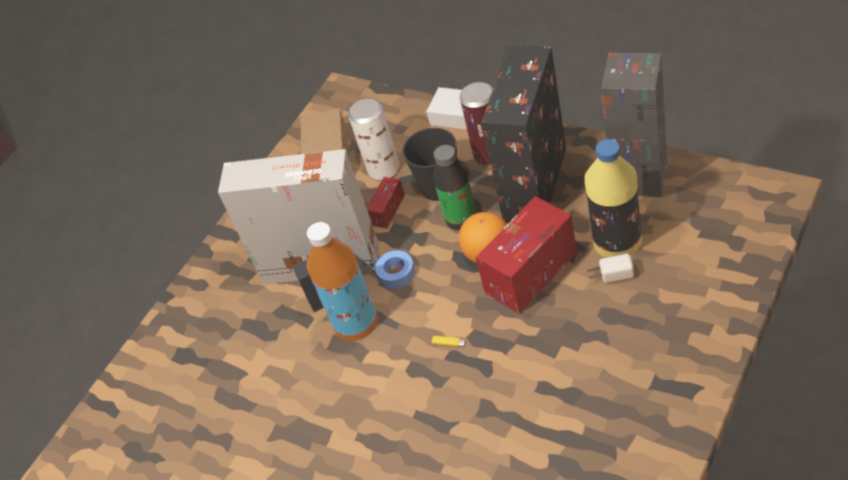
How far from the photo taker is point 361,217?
1622 mm

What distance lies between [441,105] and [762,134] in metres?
1.065

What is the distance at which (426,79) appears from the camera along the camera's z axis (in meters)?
2.958

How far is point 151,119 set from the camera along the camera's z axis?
10.081ft

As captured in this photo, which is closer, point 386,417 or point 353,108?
point 386,417

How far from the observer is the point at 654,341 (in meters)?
1.514

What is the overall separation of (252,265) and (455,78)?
1323 mm

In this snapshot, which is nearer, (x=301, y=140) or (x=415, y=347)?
(x=415, y=347)

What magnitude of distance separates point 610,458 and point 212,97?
1963 mm

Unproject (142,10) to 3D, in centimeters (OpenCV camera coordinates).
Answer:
(-84.3, -68.7, 341.0)

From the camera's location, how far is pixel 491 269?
154.9 cm

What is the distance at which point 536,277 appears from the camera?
1576 mm

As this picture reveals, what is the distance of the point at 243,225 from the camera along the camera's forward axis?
1612mm

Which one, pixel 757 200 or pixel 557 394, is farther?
pixel 757 200

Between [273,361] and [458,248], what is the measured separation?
31.7 cm

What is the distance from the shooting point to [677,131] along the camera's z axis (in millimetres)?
2665

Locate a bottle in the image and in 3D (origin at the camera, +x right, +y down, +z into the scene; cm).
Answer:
(453, 188), at (4.2, -7.4, 163.7)

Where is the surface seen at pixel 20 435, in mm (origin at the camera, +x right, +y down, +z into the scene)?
(-875, 424, 2469)
